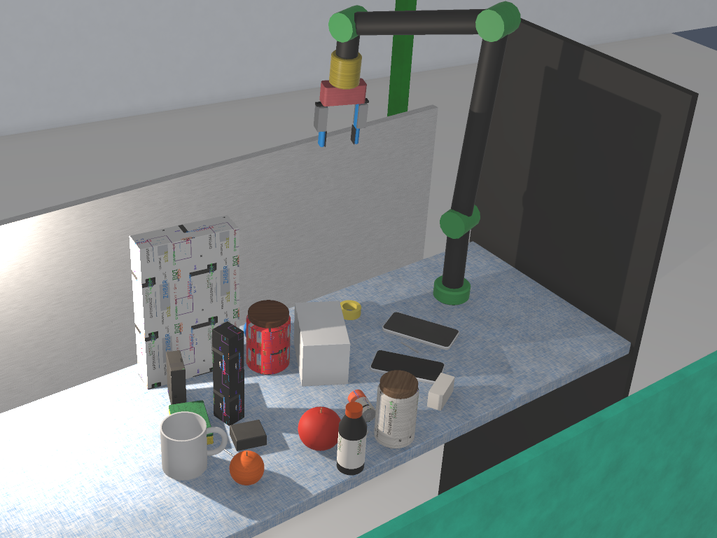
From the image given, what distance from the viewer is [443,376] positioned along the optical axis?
215.4 cm

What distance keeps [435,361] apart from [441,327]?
11.2 cm

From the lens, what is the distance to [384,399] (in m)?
1.966

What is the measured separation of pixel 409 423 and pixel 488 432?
0.910 metres

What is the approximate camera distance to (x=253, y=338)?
7.040 ft

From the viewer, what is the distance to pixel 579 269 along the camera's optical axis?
2.413 m

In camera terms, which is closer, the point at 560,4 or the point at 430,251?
the point at 430,251

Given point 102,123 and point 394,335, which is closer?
point 394,335

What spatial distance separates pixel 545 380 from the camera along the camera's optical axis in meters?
2.221

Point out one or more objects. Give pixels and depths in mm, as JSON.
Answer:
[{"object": "phone", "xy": [407, 363], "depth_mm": 2230}, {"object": "box", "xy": [321, 343], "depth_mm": 2118}]

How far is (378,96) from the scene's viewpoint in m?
5.637

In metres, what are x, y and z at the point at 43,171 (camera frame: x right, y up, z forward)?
(-1.359, 0.419, 4.737)

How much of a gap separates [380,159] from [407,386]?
81.9cm

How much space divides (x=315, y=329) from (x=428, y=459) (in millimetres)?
1267

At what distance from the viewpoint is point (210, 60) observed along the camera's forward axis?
17.470ft

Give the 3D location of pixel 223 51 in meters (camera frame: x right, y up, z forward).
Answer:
(-0.659, 1.057, 5.333)

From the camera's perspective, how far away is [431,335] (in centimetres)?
231.8

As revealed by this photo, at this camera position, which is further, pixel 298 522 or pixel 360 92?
pixel 298 522
